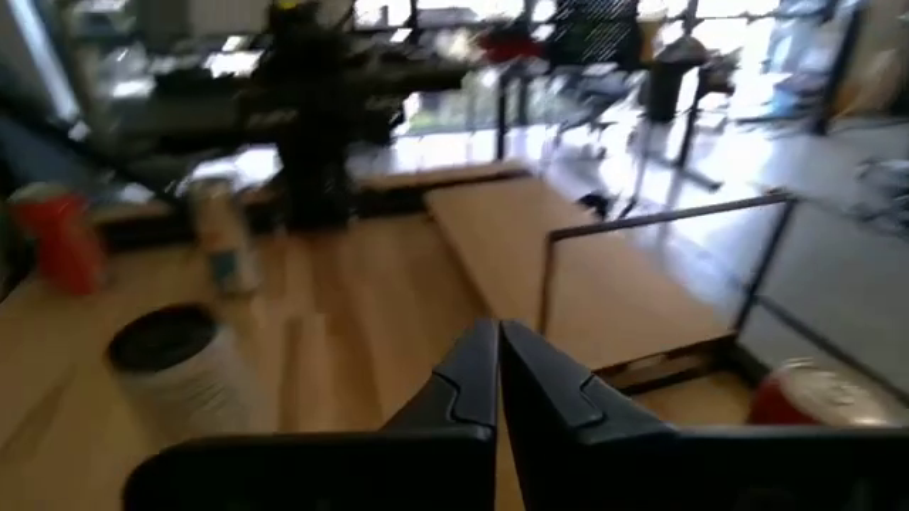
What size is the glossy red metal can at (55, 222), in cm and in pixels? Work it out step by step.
True span: about 13.1 cm
Edges: (36, 183), (89, 293)
Apparent span = sqrt((89 - 36)^2 + (293 - 183)^2) = 122 px
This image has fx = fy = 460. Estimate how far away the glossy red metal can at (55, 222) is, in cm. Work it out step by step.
Distance from the camera = focal length * true span / apparent span = 460 * 13.1 / 122 = 49.4 cm
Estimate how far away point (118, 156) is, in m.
0.589
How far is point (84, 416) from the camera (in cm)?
39.0
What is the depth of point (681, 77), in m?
3.144
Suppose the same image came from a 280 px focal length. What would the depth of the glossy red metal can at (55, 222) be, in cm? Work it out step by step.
Distance from the camera = focal length * true span / apparent span = 280 * 13.1 / 122 = 30.1 cm
